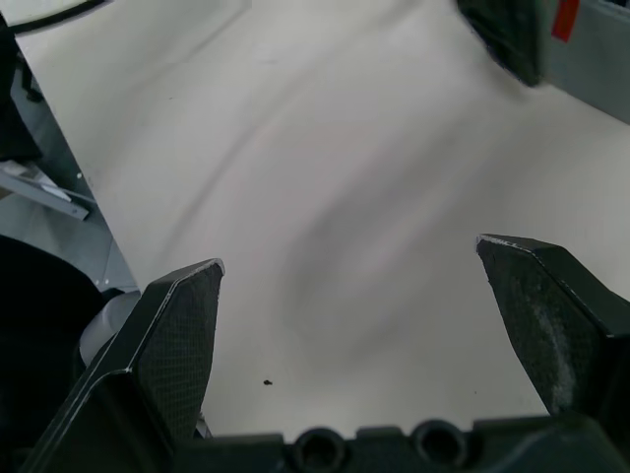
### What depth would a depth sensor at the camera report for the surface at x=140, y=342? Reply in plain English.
I'd say 6.3 cm.

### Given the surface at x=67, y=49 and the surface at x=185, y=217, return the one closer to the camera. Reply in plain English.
the surface at x=185, y=217

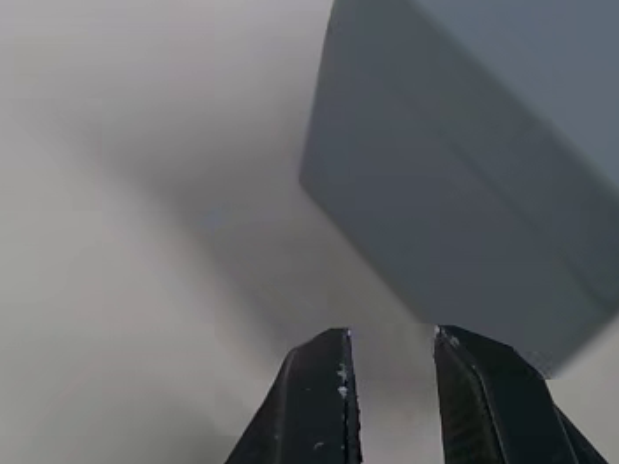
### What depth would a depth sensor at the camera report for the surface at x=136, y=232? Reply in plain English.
I'd say 15.2 cm.

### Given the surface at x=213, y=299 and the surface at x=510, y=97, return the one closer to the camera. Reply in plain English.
the surface at x=510, y=97

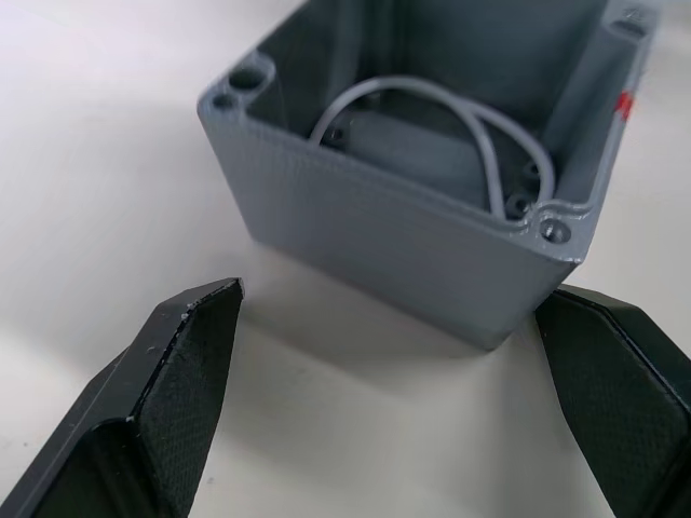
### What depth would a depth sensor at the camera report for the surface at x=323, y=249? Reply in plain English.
I'd say 9.6 cm.

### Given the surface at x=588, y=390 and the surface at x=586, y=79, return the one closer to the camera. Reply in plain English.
the surface at x=588, y=390

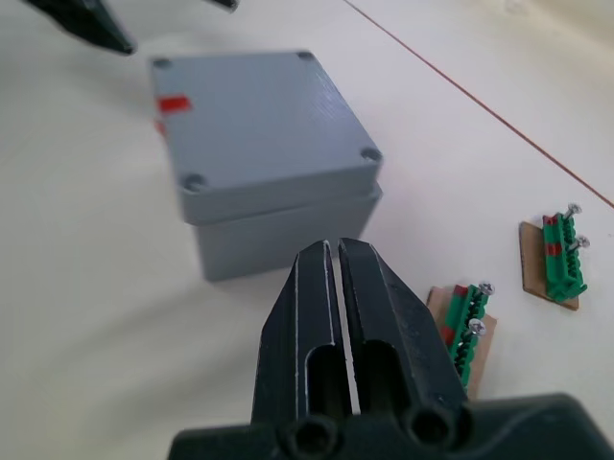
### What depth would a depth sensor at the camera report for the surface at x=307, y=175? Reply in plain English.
I'd say 12.1 cm.

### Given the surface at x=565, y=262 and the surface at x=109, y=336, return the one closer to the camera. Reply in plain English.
the surface at x=109, y=336

